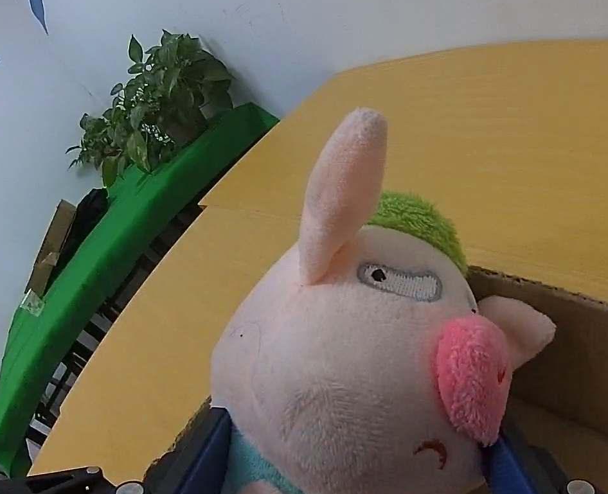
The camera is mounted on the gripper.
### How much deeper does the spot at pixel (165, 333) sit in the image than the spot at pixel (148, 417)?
Just about 8.4 cm.

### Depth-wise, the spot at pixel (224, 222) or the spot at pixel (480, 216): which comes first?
The spot at pixel (480, 216) is closer.

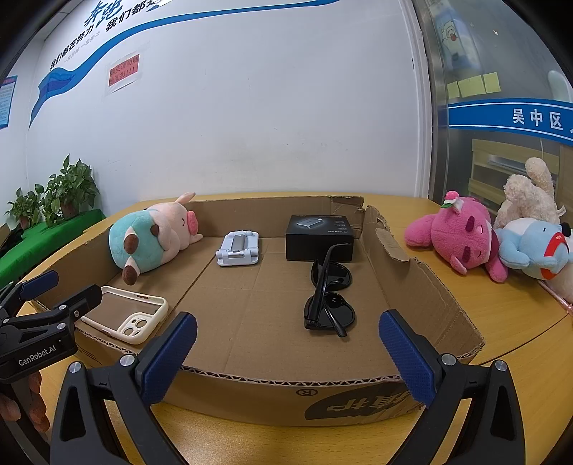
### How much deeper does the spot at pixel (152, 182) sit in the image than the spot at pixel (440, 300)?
Just about 72.2 cm.

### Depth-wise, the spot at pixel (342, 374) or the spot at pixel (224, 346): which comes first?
The spot at pixel (342, 374) is closer.

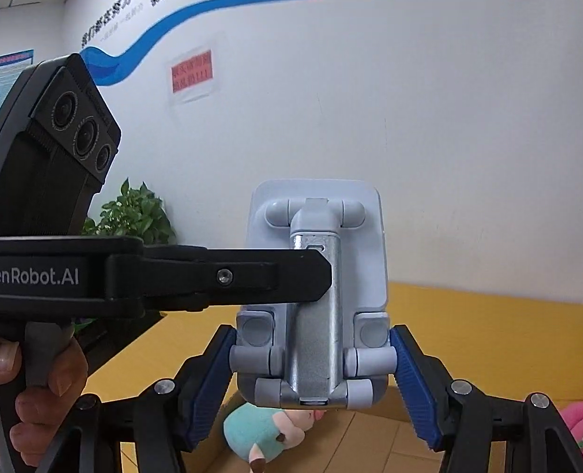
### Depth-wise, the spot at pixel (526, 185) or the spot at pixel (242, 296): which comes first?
The spot at pixel (242, 296) is closer.

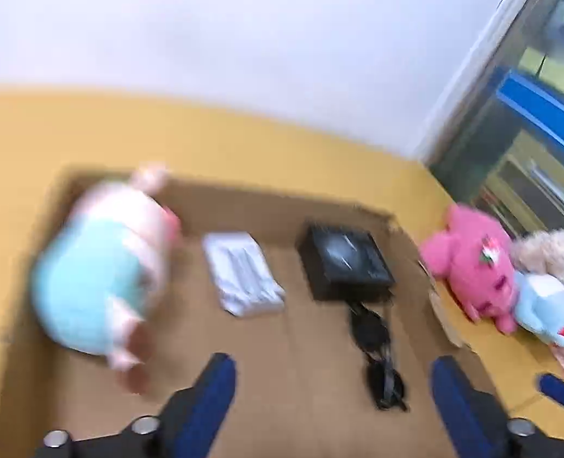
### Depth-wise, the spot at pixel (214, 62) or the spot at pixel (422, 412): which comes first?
The spot at pixel (422, 412) is closer.

